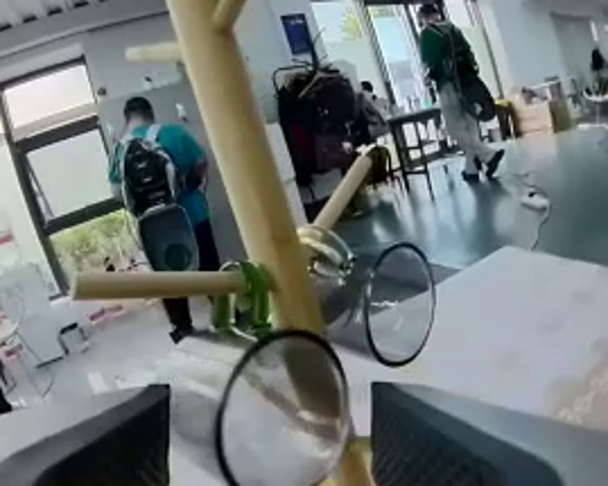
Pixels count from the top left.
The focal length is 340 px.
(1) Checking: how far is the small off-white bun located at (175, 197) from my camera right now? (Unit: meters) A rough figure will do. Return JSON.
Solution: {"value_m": null}
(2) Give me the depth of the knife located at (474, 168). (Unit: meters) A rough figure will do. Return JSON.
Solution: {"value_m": null}
